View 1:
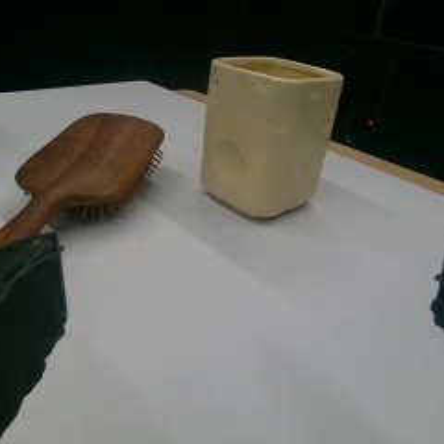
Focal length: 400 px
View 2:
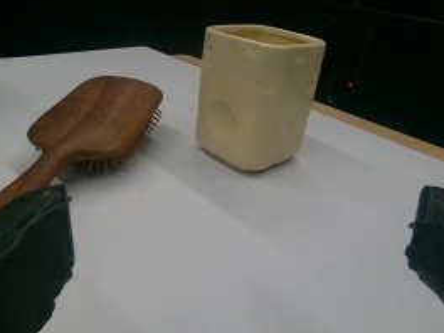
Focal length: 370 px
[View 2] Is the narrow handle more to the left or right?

Left.

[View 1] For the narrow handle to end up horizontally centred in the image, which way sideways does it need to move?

Right.

